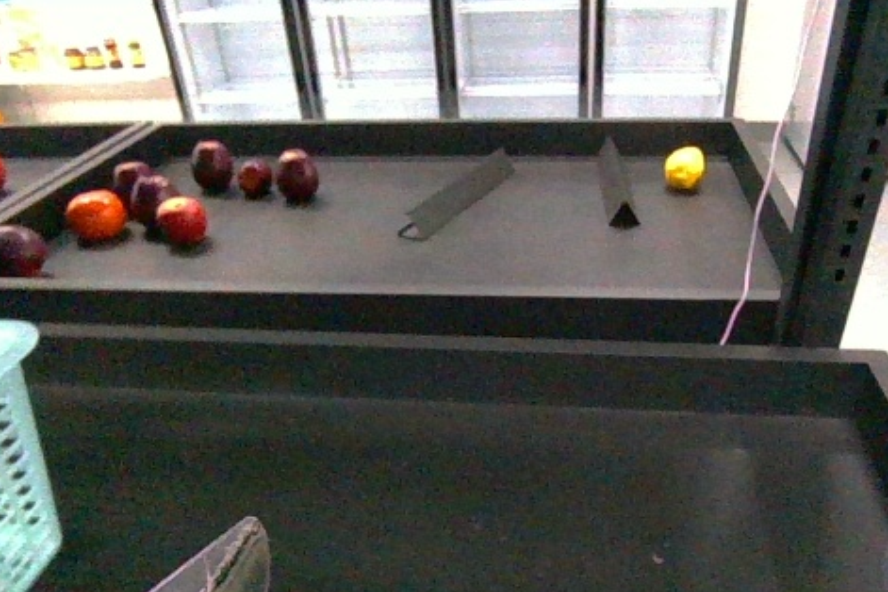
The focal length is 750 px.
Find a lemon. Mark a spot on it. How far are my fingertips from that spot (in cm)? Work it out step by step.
Where the fingertips would meet: at (574, 551), depth ≈ 10.0 cm
Lemon: at (685, 168), depth ≈ 132.8 cm
Ahead = object depth − fingertip depth = 132.8 − 10.0 = 122.8 cm
Right of the fingertips ≈ 29.3 cm
Down from the fingertips ≈ -40.1 cm
Straight-line distance = √(ahead² + right² + down²) = √(122.8² + 29.3² + (-40.1)²) = 132.5 cm
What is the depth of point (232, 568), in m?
0.087
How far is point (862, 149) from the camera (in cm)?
66.2
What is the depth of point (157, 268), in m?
1.134
